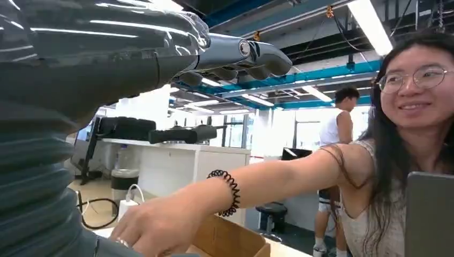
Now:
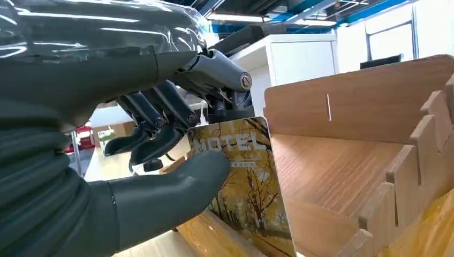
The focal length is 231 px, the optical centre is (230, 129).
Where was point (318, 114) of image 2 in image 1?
[206, 236]
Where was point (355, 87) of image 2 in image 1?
[226, 229]
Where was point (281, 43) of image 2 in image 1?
[208, 151]
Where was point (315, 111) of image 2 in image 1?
[204, 233]
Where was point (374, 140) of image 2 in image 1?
out of view
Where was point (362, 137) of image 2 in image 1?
out of view
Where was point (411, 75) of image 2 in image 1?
[247, 237]
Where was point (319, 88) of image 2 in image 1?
[209, 220]
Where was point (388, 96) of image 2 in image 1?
[238, 243]
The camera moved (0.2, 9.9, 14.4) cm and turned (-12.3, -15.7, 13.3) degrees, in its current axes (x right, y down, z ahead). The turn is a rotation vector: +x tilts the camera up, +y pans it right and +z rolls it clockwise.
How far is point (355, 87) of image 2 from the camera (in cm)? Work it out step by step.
In image 1: (226, 229)
Lens distortion: small
With the camera's turn undone = (226, 229) rotated by (12.3, 15.7, -13.3) degrees = (306, 169)
Disparity in y = 169 - 87 = 82 px
Pixels from centre = 169 - 129 = 40 px
Depth = (focal length * move down - pixels from centre * move ahead) / disparity = (231 * 9.9 - 40 * 14.4) / 82 = (2286.9 - 576) / 82 = 1710.9 / 82 = 20.9 cm
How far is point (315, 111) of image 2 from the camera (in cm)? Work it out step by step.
In image 1: (204, 233)
Lens distortion: small
With the camera's turn undone = (204, 233) rotated by (12.3, 15.7, -13.3) degrees = (285, 175)
Disparity in y = 175 - 111 = 64 px
Pixels from centre = 175 - 129 = 46 px
Depth = (focal length * move down - pixels from centre * move ahead) / disparity = (231 * 9.9 - 46 * 14.4) / 64 = (2286.9 - 662.4) / 64 = 1624.5 / 64 = 25.4 cm
